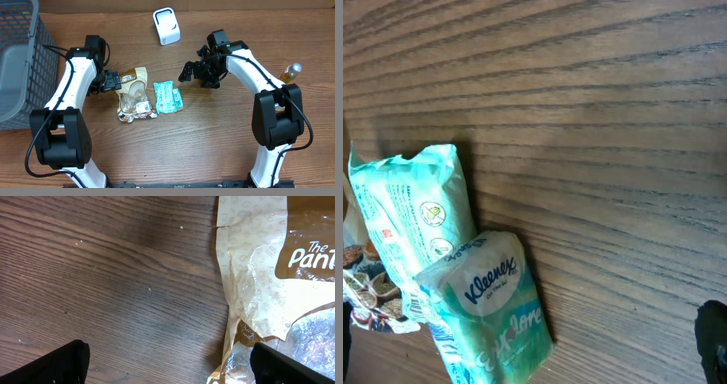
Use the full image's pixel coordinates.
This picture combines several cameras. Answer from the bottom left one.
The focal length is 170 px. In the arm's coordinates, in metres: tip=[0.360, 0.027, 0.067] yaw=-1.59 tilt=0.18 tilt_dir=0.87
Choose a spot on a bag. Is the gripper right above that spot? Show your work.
Bag: at (261, 264)
Going straight down, the gripper lands at: (177, 300)
Gap right in the image ≈ 0.059 m
Gap up in the image ≈ 0.042 m
Image right, in the arm's axes = (cos(yaw), sin(yaw)) = (cos(-1.59), sin(-1.59)) = (-0.019, -1.000)
Image up, in the arm's axes = (-sin(yaw), cos(yaw)) = (1.000, -0.019)
Move = gap right × image right + gap up × image up = 0.059 × (-0.019, -1.000) + 0.042 × (1.000, -0.019) = (0.041, -0.060) m
Target = tip + move = (0.360, 0.027) + (0.041, -0.060) = (0.401, -0.033) m
Length of the move = √(0.041² + (-0.060)²) = 0.073 m
Lined up (within 0.02 m)? 0.073 ≥ 0.02, so no
